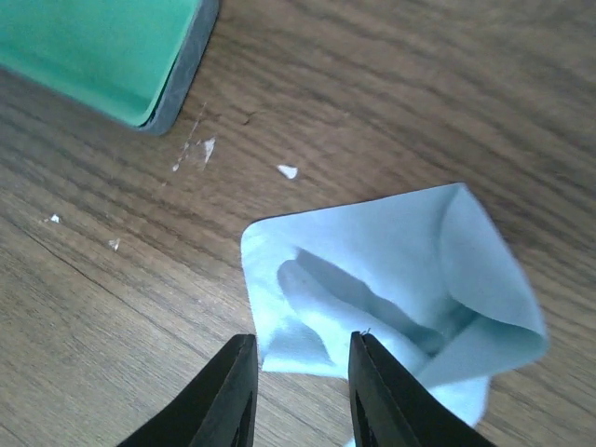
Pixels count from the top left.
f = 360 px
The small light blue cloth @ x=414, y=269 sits 7.1 cm from the gripper's fingertips.
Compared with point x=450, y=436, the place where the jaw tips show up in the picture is higher.
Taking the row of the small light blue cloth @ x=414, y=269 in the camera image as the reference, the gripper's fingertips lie below it.
